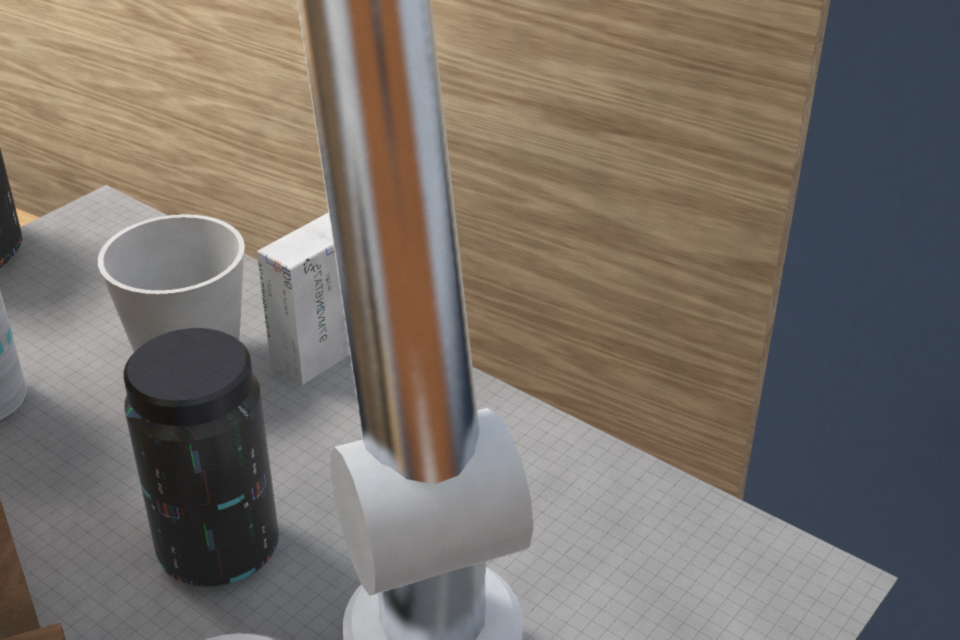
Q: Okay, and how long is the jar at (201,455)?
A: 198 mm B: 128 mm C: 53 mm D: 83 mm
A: B: 128 mm
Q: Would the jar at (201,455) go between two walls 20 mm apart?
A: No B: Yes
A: A: No
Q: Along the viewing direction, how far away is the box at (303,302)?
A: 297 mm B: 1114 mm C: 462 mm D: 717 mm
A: D: 717 mm
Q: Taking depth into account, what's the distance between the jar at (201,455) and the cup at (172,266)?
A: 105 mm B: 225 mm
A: B: 225 mm
